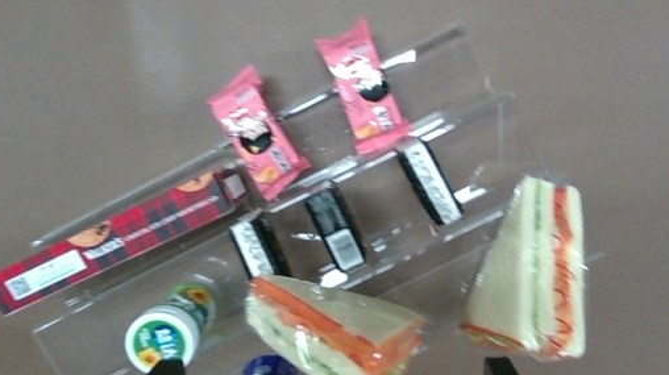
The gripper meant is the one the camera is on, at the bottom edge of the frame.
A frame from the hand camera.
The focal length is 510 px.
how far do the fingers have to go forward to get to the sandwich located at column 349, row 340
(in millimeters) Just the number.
189
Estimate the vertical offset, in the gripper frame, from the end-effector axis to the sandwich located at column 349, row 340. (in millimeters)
down 77
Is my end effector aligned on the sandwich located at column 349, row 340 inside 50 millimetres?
No
